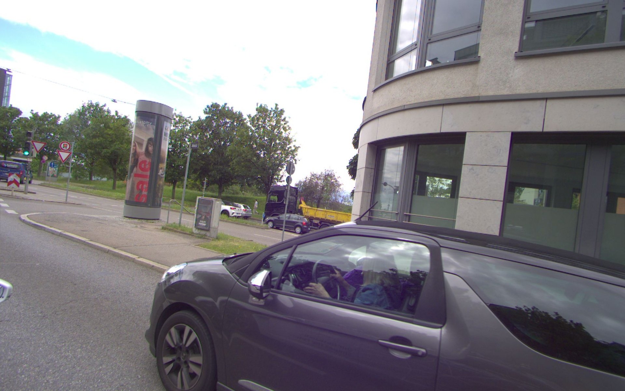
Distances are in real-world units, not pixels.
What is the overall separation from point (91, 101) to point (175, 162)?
32485mm

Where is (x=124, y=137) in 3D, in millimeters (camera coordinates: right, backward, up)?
(-24229, -40999, 8141)

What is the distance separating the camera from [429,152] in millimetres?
7735

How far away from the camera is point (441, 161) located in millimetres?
8894

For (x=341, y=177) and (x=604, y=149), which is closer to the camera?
(x=604, y=149)

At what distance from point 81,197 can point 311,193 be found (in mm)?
22711

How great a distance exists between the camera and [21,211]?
39.6ft

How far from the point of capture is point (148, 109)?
13.4 meters

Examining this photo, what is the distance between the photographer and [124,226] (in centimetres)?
1057

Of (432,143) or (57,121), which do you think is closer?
(432,143)

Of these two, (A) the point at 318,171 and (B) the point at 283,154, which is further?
(A) the point at 318,171

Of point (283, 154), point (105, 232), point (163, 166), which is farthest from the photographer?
point (283, 154)

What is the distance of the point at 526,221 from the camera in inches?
188

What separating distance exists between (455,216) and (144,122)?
42.3 feet

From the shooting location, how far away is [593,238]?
436 cm

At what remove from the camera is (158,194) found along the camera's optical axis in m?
13.9

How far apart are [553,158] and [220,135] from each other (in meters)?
37.6

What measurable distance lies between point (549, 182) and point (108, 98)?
40.6 metres

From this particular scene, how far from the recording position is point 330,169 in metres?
40.7

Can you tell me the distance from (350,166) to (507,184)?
797 centimetres

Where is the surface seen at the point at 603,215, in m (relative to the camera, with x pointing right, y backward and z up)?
(3.89, -4.32, -0.15)

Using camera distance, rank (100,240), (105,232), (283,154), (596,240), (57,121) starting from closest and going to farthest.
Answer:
(596,240), (100,240), (105,232), (283,154), (57,121)

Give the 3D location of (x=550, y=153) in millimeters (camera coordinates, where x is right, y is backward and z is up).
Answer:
(4713, -6403, 973)
